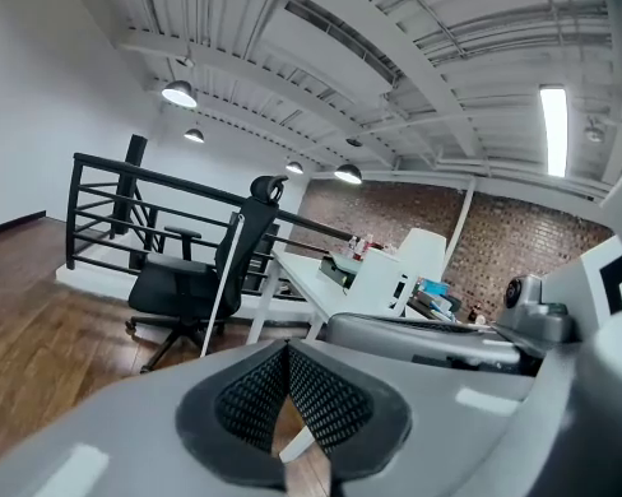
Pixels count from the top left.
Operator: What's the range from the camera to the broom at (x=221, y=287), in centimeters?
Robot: 83.3
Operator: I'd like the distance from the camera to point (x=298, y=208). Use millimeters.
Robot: 7361
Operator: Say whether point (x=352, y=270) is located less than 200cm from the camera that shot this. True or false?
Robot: true
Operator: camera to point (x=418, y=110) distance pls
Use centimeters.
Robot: 231.6
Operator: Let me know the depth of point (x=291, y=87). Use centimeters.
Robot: 259.6
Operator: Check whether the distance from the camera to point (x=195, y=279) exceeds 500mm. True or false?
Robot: true
